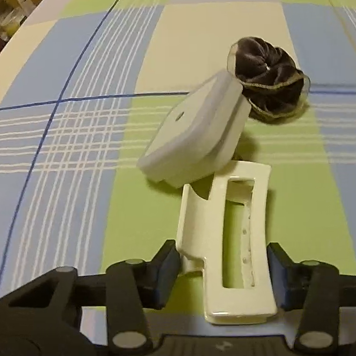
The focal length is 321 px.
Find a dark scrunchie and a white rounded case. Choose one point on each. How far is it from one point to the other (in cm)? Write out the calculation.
Dark scrunchie: pixel (267, 79), depth ≈ 21.9 cm
White rounded case: pixel (198, 125), depth ≈ 15.9 cm
Gap in the image plane ≈ 6.1 cm
Depth gap = 21.9 - 15.9 = 6.0 cm
Total distance = √(gap in the image plane² + depth gap²) = √(6.1² + 6.0²) = 8.6 cm
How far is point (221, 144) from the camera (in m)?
0.17
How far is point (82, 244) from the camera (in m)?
0.18
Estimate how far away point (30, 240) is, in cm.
17.8
